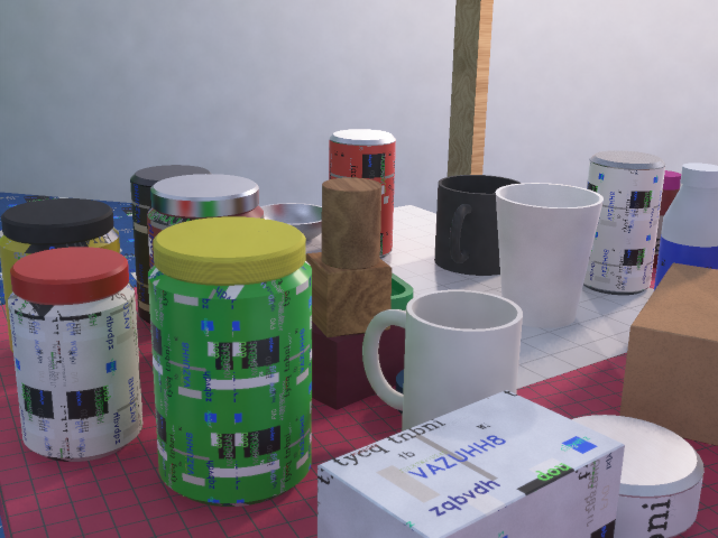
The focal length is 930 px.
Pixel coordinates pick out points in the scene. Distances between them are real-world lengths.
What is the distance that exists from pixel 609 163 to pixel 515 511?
484mm

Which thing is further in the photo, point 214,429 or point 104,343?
point 104,343

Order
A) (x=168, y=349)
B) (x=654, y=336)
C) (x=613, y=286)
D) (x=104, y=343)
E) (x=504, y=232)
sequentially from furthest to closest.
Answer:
(x=613, y=286) > (x=504, y=232) > (x=654, y=336) > (x=104, y=343) > (x=168, y=349)

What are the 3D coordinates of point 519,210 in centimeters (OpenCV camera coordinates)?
(12.7, -4.7, 73.2)

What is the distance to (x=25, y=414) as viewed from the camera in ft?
1.789

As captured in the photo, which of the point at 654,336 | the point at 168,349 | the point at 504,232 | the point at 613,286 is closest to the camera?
the point at 168,349

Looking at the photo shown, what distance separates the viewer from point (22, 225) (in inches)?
25.29

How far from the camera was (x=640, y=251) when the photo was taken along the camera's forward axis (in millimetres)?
830

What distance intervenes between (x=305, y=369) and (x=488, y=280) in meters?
0.401

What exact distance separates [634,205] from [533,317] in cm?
14.6

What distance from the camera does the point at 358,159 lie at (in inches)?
35.07

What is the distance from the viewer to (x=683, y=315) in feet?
1.987

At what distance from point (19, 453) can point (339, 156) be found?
445 millimetres

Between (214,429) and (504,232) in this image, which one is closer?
(214,429)

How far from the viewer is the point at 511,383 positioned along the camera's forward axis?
20.90 inches

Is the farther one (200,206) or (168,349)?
(200,206)

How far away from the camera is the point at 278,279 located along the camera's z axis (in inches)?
18.84

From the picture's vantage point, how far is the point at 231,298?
0.464 m

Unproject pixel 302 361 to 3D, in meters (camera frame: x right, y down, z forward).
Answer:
(-0.031, 0.050, 0.502)

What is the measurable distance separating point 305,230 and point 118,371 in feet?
1.422

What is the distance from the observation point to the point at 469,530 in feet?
1.252

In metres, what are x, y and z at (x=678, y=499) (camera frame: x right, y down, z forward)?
(0.164, 0.118, 0.475)

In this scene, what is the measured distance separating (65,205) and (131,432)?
0.690ft
